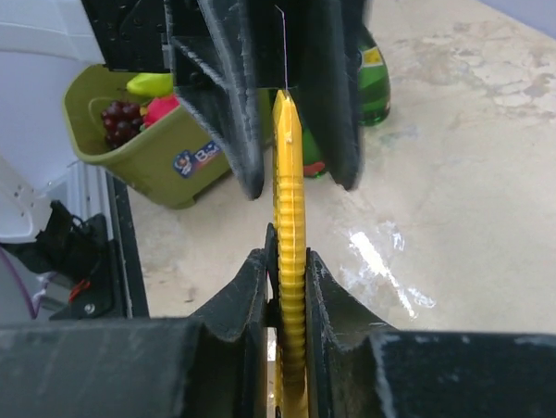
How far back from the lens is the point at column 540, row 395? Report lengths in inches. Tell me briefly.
Estimated at 1.1 inches.
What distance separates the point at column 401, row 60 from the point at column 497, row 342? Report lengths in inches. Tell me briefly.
Straight line: 25.5 inches.
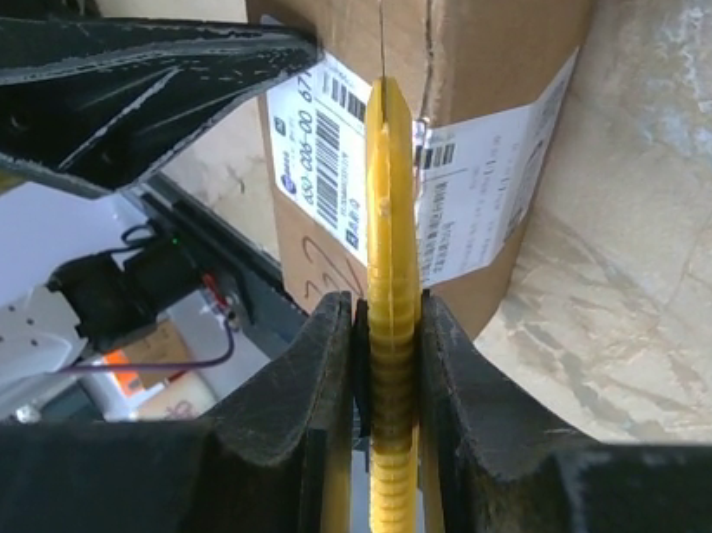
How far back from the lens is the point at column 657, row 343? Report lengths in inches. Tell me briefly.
Estimated at 9.6 inches.
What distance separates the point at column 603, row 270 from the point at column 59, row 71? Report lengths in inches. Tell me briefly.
Straight line: 7.4 inches.
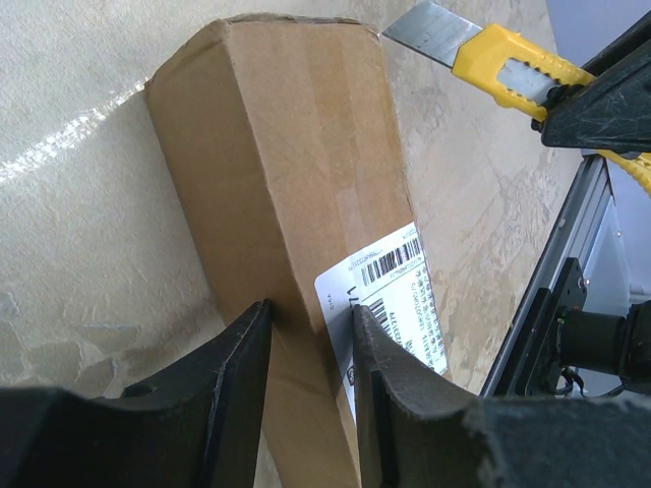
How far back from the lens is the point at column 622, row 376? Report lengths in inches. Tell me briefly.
Estimated at 15.1 inches.
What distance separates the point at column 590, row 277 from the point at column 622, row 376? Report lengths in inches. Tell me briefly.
Straight line: 7.5 inches.
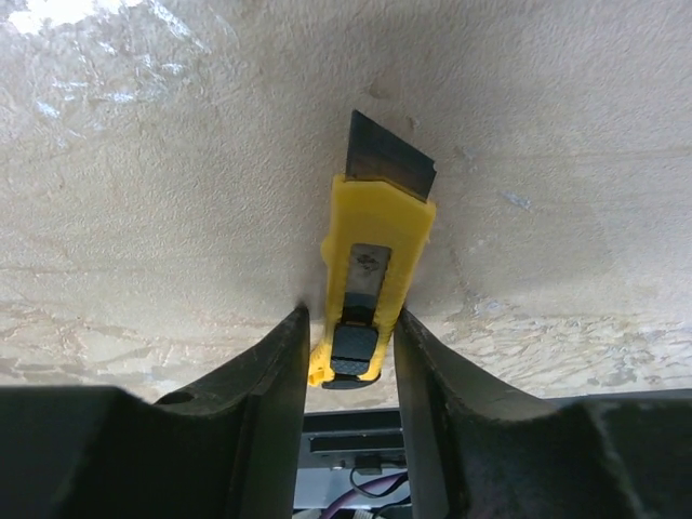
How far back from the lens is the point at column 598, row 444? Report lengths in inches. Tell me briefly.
Estimated at 1.2 inches.
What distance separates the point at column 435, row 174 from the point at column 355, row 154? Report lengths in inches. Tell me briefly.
Straight line: 0.7 inches.
